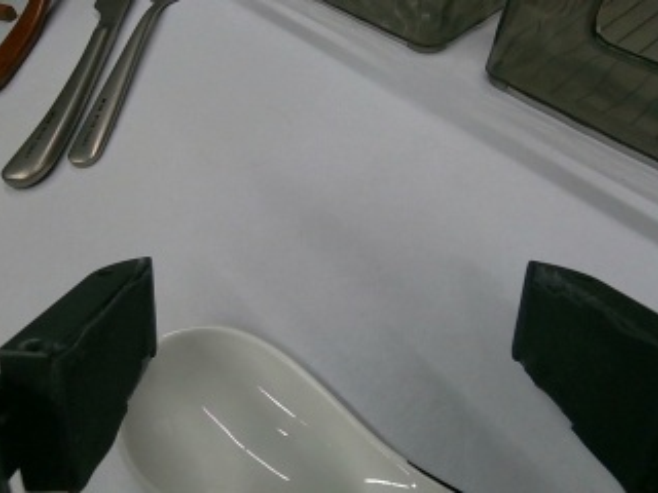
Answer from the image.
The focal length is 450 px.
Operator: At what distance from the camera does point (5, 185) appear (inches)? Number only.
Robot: 6.7
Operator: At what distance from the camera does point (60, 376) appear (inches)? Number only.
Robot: 2.2
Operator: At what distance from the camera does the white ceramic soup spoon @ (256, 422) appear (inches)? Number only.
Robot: 4.4
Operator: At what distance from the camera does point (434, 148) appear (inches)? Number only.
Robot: 6.9
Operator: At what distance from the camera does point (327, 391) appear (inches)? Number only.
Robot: 4.8
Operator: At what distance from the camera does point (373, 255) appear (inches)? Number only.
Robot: 5.8
